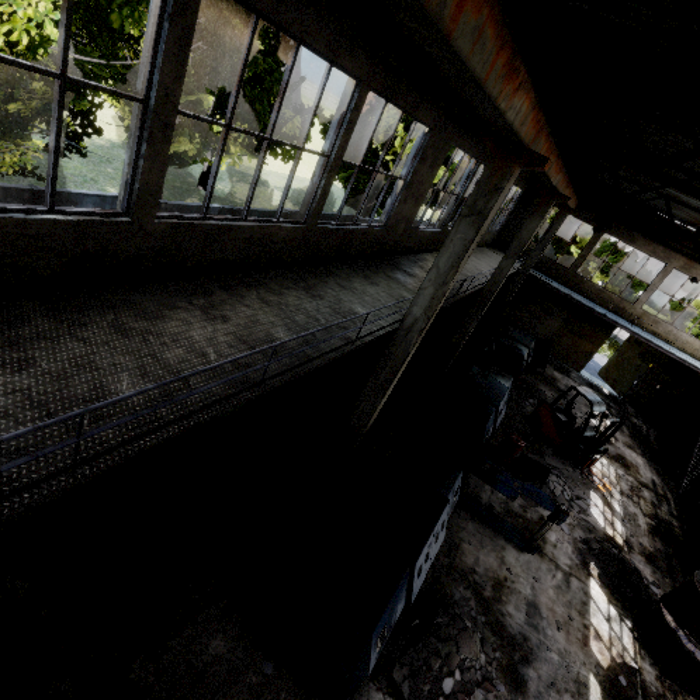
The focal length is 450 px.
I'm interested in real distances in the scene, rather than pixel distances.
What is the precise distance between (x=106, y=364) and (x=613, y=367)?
31605 millimetres

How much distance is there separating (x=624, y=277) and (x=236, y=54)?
43581 mm

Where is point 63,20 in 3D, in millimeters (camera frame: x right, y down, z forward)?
(-2491, -2846, 4146)

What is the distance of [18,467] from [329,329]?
16.8ft

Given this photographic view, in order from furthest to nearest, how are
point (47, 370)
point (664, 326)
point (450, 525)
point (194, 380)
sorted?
point (664, 326) > point (450, 525) > point (194, 380) > point (47, 370)

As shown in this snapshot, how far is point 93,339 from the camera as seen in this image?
4895 mm

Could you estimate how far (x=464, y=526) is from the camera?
11258mm

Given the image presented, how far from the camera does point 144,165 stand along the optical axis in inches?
214

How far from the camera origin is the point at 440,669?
24.5ft

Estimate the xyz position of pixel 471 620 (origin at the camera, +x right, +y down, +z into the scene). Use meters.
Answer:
(2.47, 5.49, 8.69)

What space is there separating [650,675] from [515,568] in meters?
3.46

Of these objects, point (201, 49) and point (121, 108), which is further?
point (201, 49)

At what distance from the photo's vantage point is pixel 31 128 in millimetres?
10133

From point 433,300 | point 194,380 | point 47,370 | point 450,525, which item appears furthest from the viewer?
point 450,525

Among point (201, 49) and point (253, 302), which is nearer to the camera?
point (253, 302)

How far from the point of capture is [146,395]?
4.49 metres

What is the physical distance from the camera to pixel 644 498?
17250mm

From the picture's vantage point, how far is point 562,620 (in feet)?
32.4

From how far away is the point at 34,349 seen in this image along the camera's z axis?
14.4 ft

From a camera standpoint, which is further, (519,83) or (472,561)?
(472,561)

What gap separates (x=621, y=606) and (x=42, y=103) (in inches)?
702

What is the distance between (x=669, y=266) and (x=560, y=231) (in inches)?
278

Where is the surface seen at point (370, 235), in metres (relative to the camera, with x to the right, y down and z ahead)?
(0.54, -2.96, 12.16)
